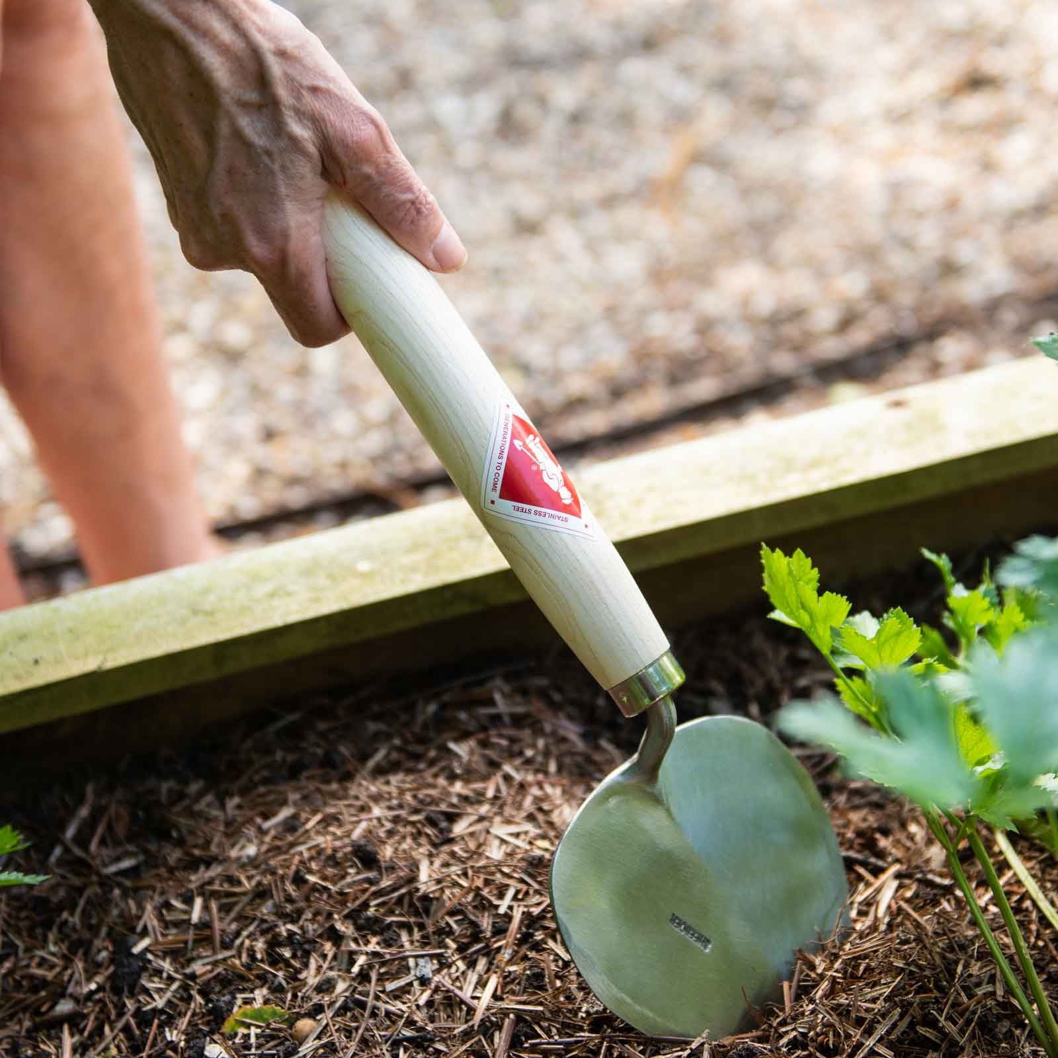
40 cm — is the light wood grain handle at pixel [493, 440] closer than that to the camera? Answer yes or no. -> No.
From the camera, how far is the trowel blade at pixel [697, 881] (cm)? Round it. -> 56 cm.
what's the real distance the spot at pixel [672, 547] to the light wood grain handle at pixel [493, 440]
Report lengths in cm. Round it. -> 14 cm.
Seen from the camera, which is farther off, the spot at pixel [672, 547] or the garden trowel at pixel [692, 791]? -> The spot at pixel [672, 547].
